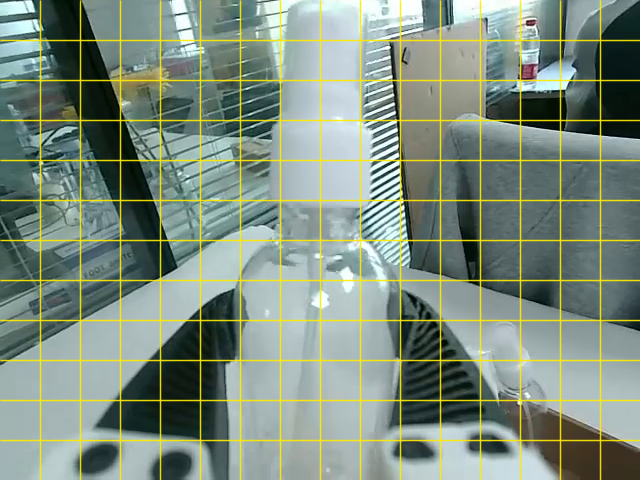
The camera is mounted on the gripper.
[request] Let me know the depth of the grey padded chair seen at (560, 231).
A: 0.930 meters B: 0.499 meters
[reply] B
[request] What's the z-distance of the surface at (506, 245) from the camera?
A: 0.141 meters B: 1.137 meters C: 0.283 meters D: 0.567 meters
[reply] D
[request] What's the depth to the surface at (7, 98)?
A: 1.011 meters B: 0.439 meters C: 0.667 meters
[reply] C
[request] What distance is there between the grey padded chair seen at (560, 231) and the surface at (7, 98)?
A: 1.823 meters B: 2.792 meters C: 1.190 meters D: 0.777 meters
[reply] D
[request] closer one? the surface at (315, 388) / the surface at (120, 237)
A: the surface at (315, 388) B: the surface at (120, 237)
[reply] A
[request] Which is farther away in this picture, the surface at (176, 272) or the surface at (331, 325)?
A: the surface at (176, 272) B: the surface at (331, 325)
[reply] A
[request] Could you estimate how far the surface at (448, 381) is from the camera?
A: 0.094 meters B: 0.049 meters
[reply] A
